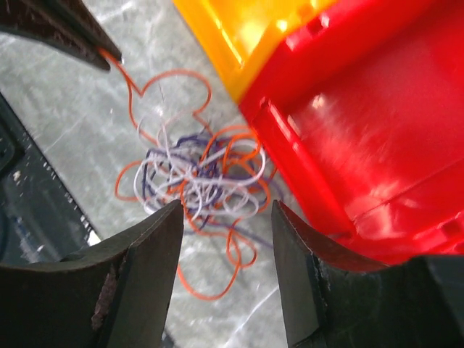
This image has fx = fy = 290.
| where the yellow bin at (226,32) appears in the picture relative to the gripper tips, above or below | Above. |
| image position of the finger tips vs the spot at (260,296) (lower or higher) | Higher. |
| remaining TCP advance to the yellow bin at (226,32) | 0.105 meters. |
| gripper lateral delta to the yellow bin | 0.003 meters left. |
